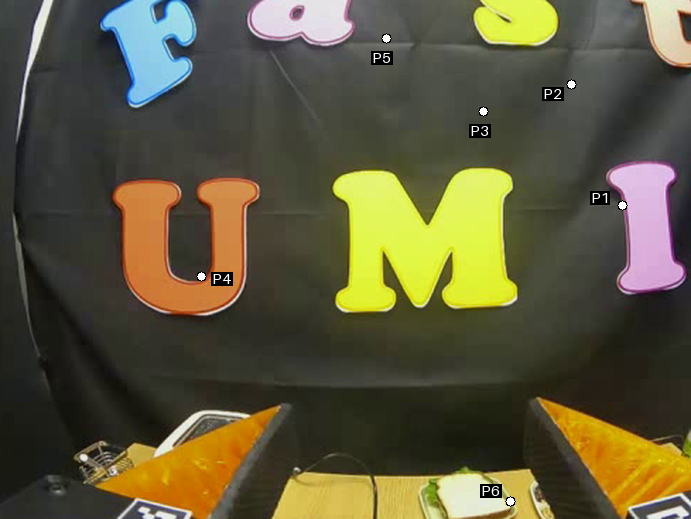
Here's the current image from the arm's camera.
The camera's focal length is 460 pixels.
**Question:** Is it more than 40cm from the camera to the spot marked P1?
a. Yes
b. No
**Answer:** a

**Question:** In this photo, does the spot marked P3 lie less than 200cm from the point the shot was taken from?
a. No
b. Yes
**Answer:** b

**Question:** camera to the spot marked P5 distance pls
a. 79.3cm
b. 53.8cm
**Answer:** a

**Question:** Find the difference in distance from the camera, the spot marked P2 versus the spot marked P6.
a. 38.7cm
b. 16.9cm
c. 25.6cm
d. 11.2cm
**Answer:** b

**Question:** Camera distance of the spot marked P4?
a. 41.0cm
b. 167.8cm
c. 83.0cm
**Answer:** c

